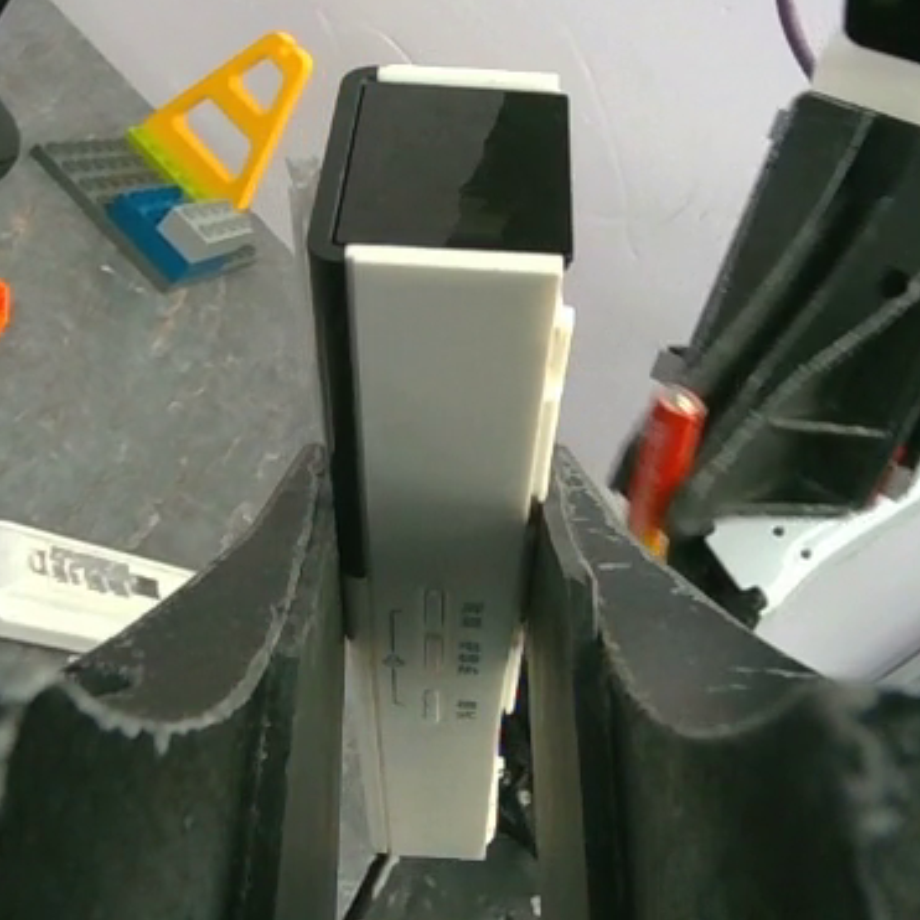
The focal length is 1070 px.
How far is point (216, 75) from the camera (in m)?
0.761
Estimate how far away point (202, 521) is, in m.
0.547
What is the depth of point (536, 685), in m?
0.116
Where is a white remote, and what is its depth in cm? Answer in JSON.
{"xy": [58, 588], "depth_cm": 41.7}
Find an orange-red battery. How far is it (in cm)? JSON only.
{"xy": [670, 437], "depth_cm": 23.1}
